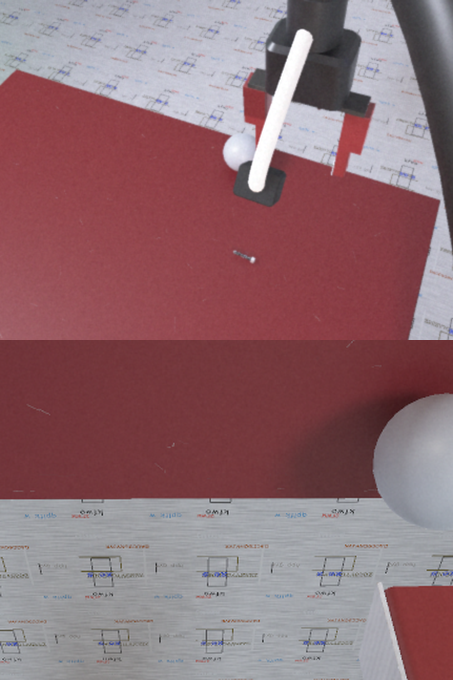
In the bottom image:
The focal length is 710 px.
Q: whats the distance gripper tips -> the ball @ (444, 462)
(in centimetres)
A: About 24.3 cm from the ball @ (444, 462).
